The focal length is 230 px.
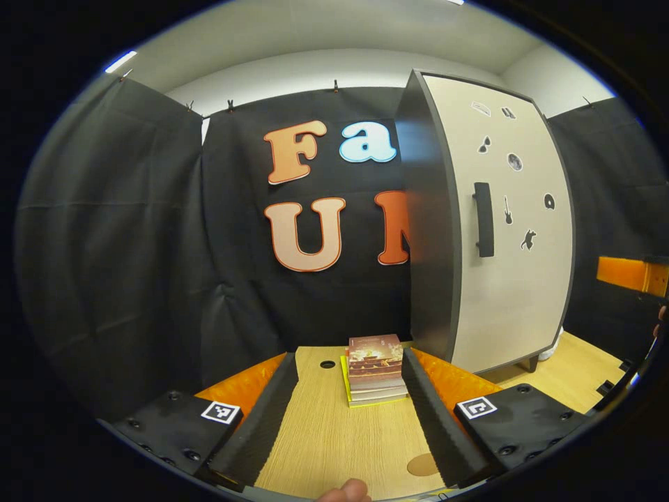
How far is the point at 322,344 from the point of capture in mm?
900

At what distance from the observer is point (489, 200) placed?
0.951 ft

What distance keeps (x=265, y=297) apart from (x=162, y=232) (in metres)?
0.515

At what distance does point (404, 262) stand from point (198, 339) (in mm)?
838

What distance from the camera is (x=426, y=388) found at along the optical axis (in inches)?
3.42

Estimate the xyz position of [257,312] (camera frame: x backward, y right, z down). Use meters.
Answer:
(-0.896, -0.334, 0.297)

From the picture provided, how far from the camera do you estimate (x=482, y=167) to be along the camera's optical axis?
311mm

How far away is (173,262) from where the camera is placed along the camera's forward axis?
0.630m

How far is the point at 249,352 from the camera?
0.838 meters

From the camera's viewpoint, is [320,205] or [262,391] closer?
[262,391]

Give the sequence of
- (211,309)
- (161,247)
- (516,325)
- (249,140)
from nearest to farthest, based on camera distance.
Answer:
(516,325) < (161,247) < (211,309) < (249,140)

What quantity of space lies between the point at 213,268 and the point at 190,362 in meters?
0.427

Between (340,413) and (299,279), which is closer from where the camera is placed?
(340,413)

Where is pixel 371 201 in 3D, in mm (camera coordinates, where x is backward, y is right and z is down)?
(-817, 137, -209)

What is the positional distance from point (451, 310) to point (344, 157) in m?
0.738

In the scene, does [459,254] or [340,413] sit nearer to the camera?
[459,254]

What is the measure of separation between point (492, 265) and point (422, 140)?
333 millimetres

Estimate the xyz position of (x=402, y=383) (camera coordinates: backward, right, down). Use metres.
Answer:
(-0.460, 0.166, 0.381)

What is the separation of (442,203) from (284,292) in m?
0.715

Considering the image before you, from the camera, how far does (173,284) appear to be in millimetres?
610

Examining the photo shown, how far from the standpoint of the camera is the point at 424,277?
1.772ft

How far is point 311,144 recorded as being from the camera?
2.753 ft

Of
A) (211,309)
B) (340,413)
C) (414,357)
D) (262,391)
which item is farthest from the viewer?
(211,309)
